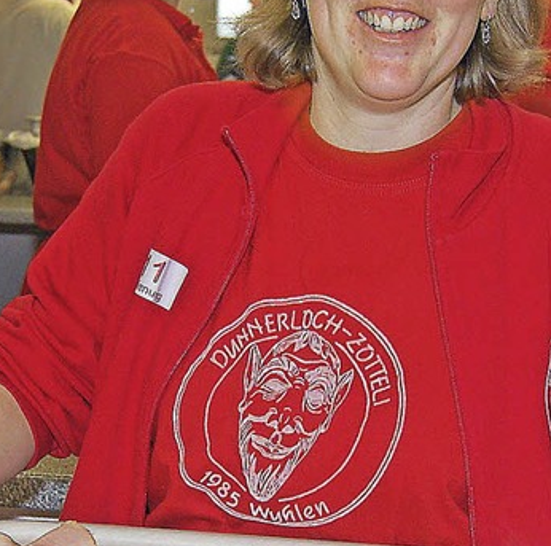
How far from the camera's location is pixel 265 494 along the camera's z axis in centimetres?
143

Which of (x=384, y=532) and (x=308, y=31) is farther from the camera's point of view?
(x=308, y=31)

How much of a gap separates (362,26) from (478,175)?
0.63ft

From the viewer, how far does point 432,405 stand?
4.64ft

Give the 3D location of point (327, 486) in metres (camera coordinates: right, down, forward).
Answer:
(0.05, 0.20, 1.41)

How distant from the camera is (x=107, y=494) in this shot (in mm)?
1508

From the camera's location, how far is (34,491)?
1.75m

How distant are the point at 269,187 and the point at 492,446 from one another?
0.37 meters

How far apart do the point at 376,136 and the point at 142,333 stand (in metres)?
0.32

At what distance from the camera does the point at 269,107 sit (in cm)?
162

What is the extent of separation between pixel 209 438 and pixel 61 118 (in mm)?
2067

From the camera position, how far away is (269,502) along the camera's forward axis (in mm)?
1426

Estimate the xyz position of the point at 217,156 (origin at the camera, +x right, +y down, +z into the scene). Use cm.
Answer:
(-6, -13, 159)

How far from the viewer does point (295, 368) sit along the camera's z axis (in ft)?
4.70

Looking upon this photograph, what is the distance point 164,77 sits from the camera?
331 cm

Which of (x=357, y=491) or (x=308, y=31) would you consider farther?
(x=308, y=31)

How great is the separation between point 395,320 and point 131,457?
0.99 ft

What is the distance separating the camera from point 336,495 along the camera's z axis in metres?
1.41

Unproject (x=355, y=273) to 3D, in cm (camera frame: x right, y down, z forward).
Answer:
(8, 0, 147)

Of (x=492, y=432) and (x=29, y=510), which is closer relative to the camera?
(x=492, y=432)

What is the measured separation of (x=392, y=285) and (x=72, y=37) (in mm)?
2089
